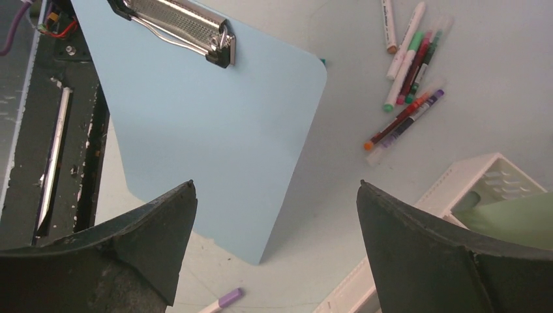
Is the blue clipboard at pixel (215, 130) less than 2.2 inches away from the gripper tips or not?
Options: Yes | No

No

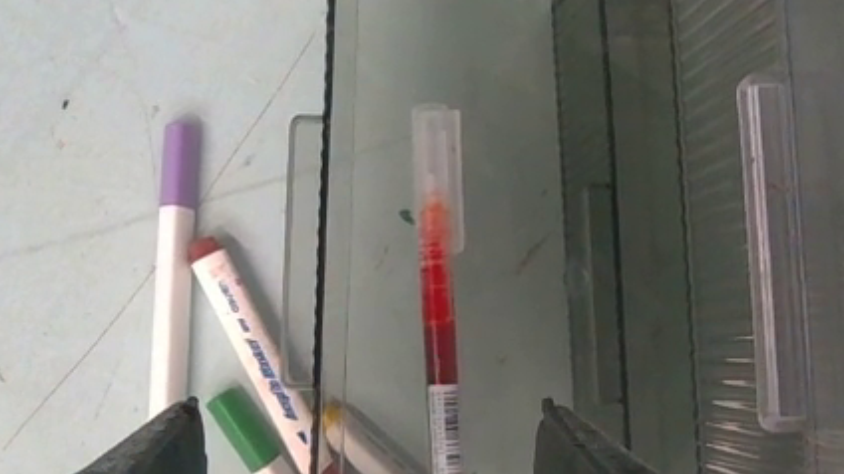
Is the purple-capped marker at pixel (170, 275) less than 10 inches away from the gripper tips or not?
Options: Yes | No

Yes

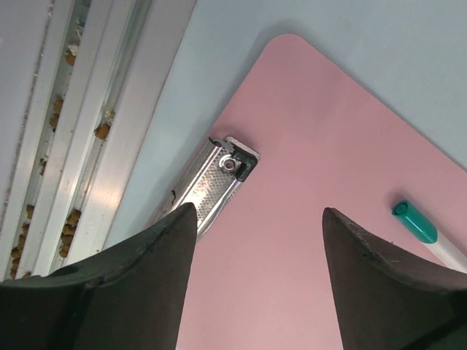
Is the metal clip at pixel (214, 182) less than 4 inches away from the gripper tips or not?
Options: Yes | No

Yes

